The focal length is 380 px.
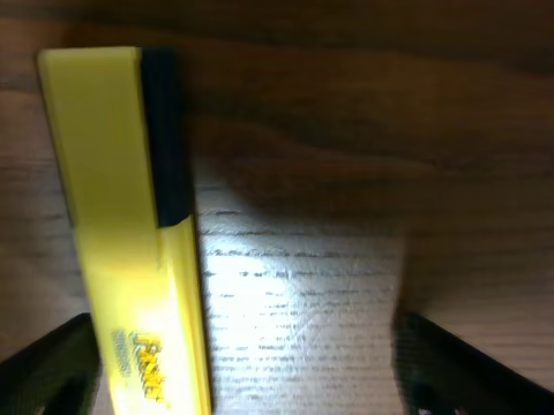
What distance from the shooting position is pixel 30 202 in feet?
0.266

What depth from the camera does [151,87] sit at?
0.063 metres

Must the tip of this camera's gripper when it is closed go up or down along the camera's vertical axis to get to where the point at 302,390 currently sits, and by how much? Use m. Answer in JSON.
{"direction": "down", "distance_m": 0.018}

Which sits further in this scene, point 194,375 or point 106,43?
point 194,375

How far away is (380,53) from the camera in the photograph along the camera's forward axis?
7.2 cm

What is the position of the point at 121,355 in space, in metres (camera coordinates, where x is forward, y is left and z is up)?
(0.084, 0.036, -0.035)

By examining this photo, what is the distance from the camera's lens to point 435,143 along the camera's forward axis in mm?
80

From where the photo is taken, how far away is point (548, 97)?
0.077 metres

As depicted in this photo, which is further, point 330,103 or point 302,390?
point 302,390

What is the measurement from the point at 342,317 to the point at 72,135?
75 mm

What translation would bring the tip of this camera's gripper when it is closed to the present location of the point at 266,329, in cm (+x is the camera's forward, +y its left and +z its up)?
(0.4, -0.5, 0.3)

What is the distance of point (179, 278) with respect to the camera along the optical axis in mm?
78

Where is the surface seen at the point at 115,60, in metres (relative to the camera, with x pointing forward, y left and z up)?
(0.059, 0.026, 0.024)

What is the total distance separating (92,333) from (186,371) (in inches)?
0.95

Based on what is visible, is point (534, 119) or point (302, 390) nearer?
point (534, 119)

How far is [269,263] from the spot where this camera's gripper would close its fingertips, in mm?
23

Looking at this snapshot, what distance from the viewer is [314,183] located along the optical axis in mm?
82

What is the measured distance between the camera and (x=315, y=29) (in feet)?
0.228

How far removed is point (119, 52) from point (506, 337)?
0.367 feet

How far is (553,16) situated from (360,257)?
5.8cm

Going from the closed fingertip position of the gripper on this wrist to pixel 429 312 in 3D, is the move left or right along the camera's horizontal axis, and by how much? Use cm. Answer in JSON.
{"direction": "right", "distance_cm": 4.7}

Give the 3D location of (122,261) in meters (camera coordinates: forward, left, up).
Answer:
(0.073, 0.031, -0.011)

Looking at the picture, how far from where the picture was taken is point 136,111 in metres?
0.062

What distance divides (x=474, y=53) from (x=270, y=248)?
5.6cm

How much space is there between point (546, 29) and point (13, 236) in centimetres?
11.9
